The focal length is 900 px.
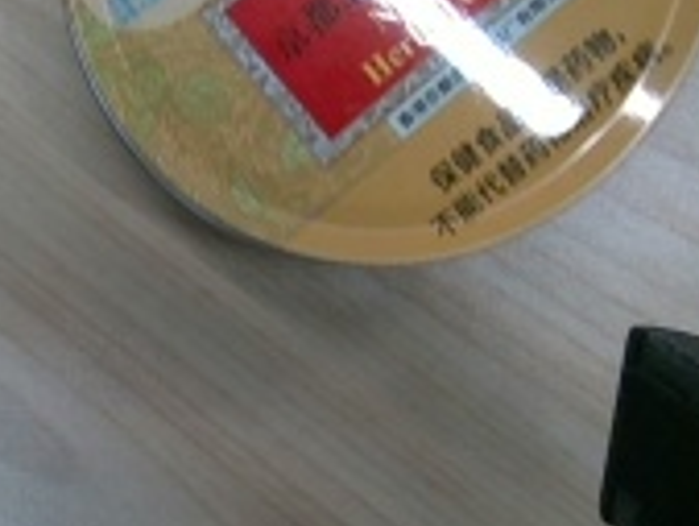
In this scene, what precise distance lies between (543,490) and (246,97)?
0.242 feet

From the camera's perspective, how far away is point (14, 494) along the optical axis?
0.120 metres

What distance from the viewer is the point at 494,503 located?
13.3 cm

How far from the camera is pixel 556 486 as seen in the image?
5.28 inches

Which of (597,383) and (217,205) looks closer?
(217,205)

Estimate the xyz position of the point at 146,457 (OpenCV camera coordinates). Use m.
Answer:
(-0.028, 0.027, 0.123)

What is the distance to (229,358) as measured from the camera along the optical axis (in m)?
0.123

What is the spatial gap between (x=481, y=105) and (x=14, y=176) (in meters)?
0.059

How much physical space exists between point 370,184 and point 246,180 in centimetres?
1.3

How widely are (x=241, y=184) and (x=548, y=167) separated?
0.107 ft

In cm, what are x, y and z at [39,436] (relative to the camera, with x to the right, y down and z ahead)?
(-4.3, 2.4, 11.9)

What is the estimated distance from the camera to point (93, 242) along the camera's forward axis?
11.7cm

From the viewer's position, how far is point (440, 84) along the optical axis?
0.325ft

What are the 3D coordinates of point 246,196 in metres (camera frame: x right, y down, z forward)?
(-0.011, -0.007, 0.097)

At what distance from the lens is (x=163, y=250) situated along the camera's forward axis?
119 millimetres

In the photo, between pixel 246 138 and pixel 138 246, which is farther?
pixel 138 246

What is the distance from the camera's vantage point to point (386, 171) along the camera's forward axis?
0.326ft

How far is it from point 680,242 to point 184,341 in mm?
68

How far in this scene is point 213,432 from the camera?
12.4 cm

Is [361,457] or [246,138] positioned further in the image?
[361,457]
